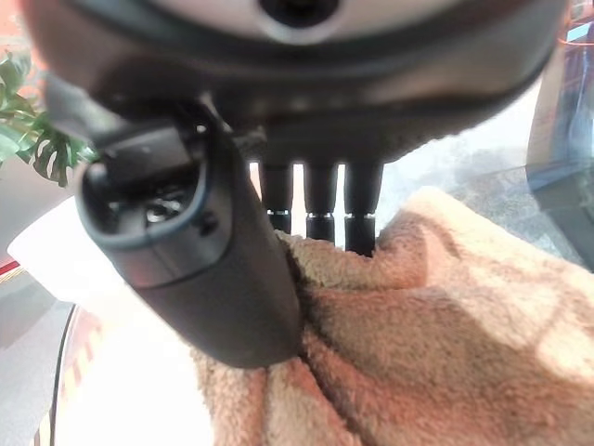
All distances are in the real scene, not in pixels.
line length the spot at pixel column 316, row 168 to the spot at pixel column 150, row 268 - 7.3 centimetres
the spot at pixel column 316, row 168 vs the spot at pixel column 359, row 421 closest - the spot at pixel column 359, row 421
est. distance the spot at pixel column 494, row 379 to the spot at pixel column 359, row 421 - 3.7 centimetres
